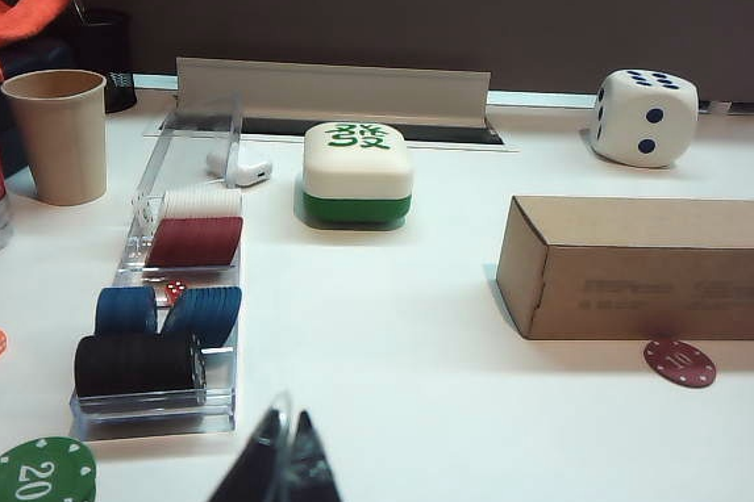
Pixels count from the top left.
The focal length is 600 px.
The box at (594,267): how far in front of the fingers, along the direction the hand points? About 21.9 cm.
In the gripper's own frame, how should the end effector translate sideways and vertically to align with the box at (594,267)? Right by 15.1 cm / down by 12.4 cm.
